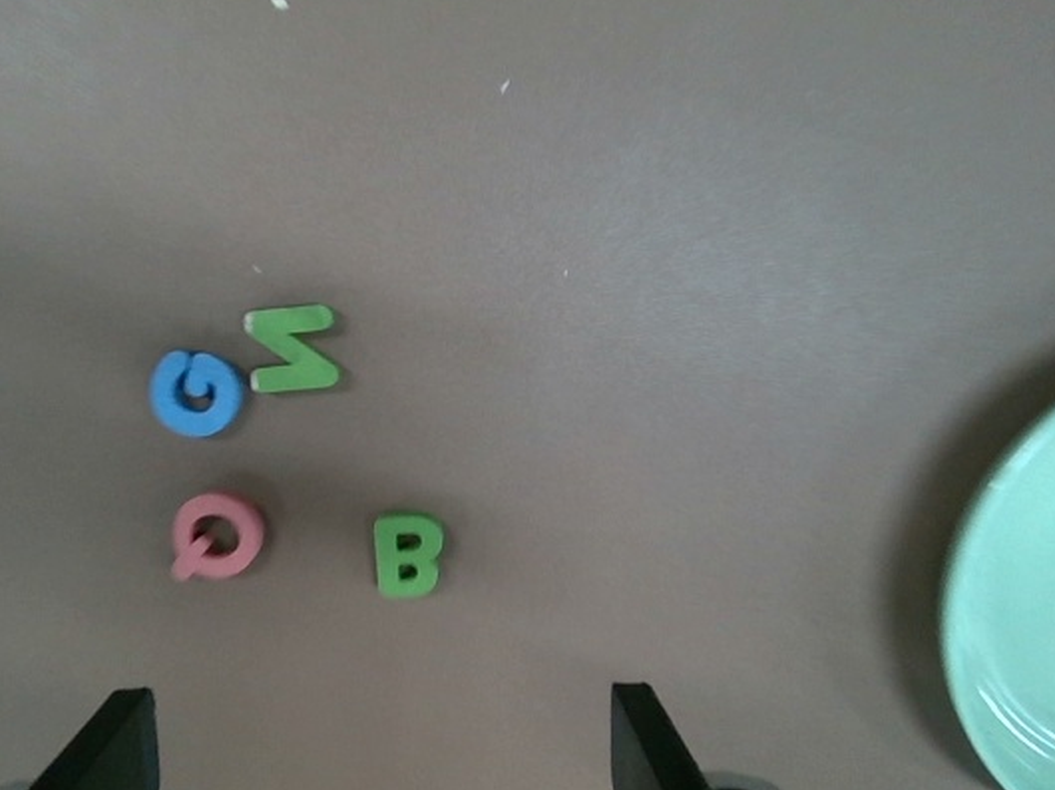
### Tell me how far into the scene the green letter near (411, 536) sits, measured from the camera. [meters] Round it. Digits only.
0.29

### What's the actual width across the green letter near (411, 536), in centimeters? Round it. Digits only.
2

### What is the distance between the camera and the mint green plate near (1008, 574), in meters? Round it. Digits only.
0.28

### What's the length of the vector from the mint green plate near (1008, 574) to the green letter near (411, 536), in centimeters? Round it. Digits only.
22

